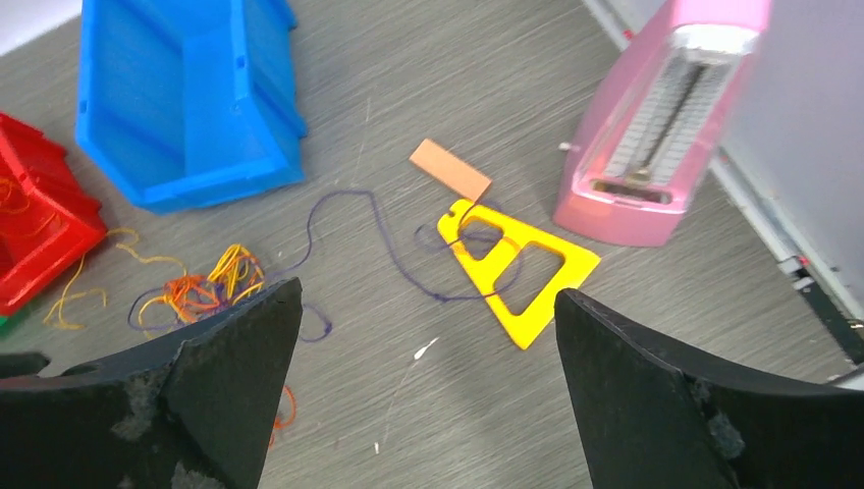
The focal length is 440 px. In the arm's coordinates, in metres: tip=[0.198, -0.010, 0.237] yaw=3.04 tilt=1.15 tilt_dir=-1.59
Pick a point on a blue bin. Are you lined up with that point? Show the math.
Blue bin: pixel (190, 127)
Where the gripper would land if lowered straight down: (481, 336)
Offset right in the picture ≈ -0.304 m
Offset up in the picture ≈ 0.218 m
Picture right, in the arm's axes = (cos(yaw), sin(yaw)) = (cos(3.04), sin(3.04)) = (-0.995, 0.101)
Picture up, in the arm's axes = (-sin(yaw), cos(yaw)) = (-0.101, -0.995)
Move = offset right · picture right + offset up · picture up = -0.304 · (-0.995, 0.101) + 0.218 · (-0.101, -0.995) = (0.280, -0.248) m
Target = tip + move = (0.198, -0.010) + (0.280, -0.248) = (0.478, -0.258) m
Distance to move = √(0.280² + (-0.248)²) = 0.374 m
Lined up (within 0.02 m)? 0.374 ≥ 0.02, so no
